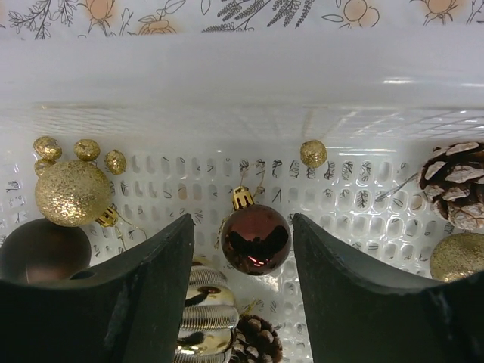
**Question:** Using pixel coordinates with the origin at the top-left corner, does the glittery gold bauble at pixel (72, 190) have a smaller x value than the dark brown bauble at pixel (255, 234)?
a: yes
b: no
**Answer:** a

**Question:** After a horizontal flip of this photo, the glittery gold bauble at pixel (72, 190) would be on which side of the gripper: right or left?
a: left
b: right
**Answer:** b

